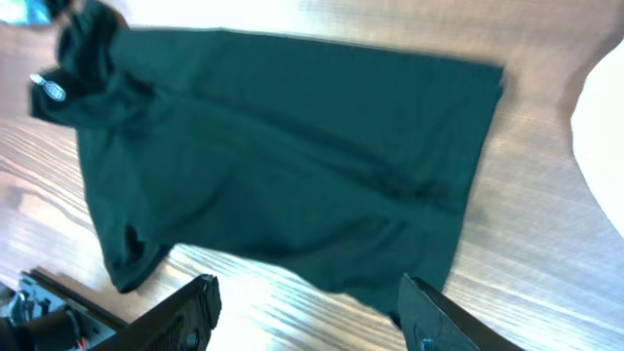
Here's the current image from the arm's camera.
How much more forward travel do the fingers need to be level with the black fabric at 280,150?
10.7 in
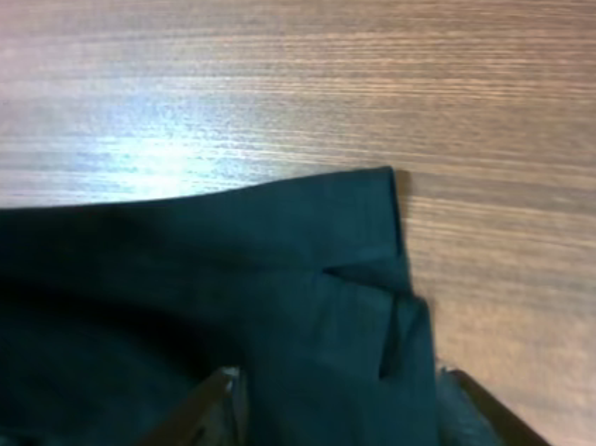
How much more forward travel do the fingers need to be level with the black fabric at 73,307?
7.0 in
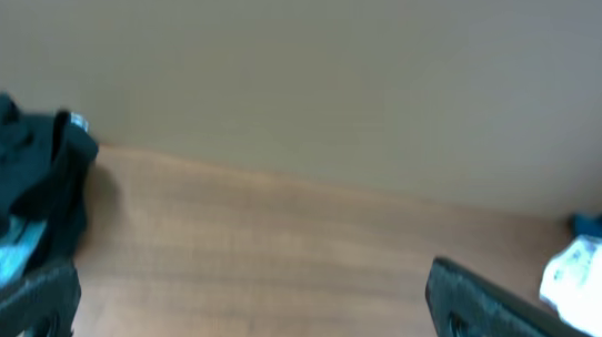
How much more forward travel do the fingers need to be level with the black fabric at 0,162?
11.1 in
